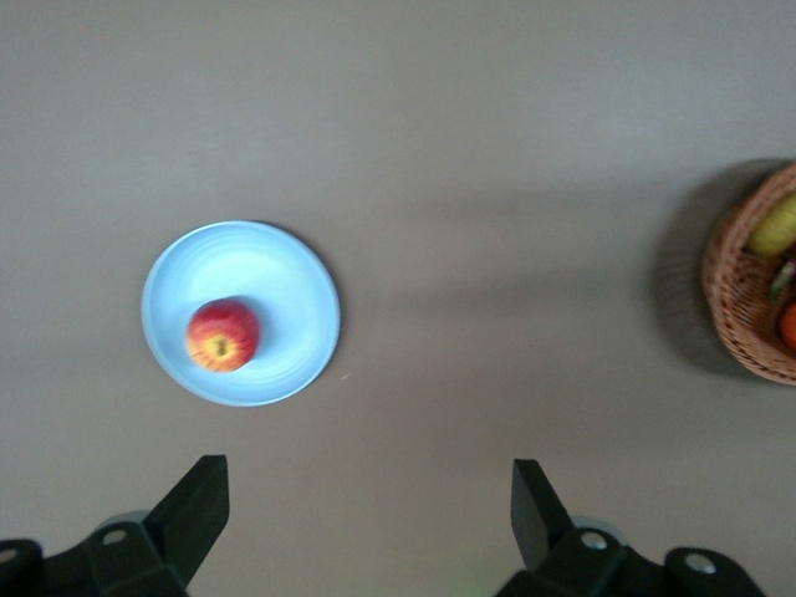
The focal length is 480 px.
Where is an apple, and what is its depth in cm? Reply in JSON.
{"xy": [223, 336], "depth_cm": 45.9}
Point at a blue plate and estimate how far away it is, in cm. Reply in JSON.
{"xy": [280, 286], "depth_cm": 50.9}
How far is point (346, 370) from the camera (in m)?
0.544
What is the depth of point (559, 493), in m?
0.597
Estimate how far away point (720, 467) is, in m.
0.600
